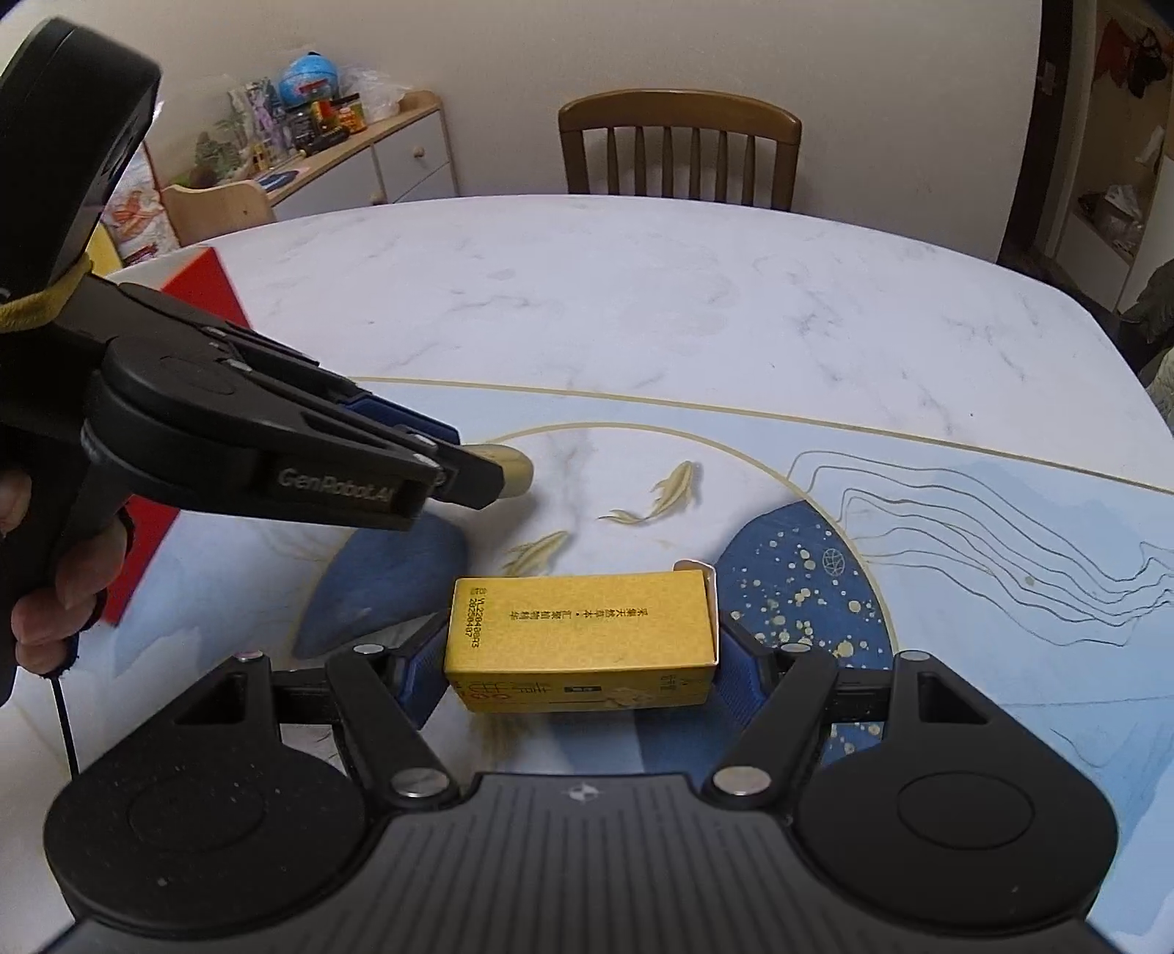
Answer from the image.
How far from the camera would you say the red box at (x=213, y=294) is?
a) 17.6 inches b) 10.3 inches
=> b) 10.3 inches
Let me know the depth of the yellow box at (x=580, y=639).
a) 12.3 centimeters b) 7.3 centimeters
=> a) 12.3 centimeters
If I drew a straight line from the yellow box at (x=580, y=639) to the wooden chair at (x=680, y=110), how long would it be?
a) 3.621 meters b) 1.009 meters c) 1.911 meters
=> b) 1.009 meters
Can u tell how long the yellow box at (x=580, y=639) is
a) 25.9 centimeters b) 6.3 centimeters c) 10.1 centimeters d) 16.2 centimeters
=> b) 6.3 centimeters
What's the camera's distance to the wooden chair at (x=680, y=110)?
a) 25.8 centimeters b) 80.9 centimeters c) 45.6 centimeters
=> b) 80.9 centimeters
